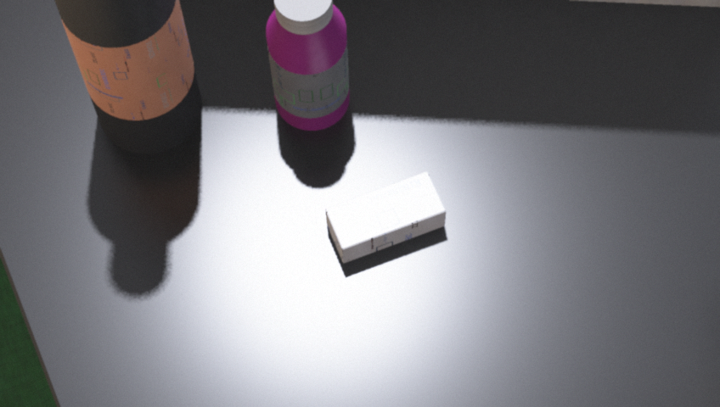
**what is distance between the box @ (385,217) and the point at (48,8)**
Roughly 25.0 centimeters.

**What distance separates the point at (59,32) from the camera?**
Roughly 87.2 centimeters.

**does the point at (424,186) exceed 200 centimeters in distance from the camera**
No.

**From this vantage point, how far off is the bottle @ (308,62)?**
Roughly 77.3 centimeters.

